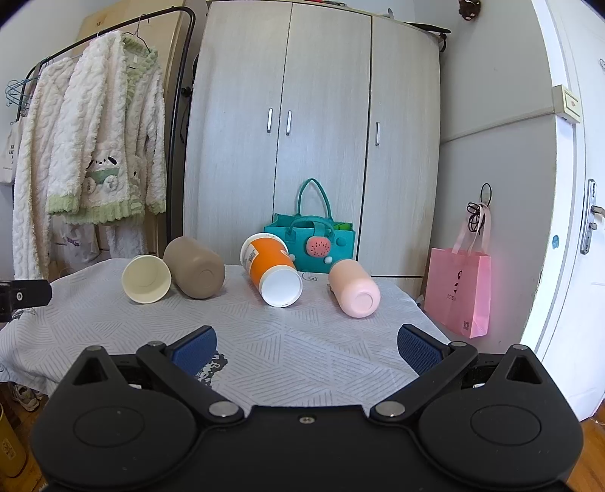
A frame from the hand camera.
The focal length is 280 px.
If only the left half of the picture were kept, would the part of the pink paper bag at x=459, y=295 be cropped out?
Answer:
yes
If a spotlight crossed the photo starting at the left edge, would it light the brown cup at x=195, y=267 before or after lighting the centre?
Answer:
before
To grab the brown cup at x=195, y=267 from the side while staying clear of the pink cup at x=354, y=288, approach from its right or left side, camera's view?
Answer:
left
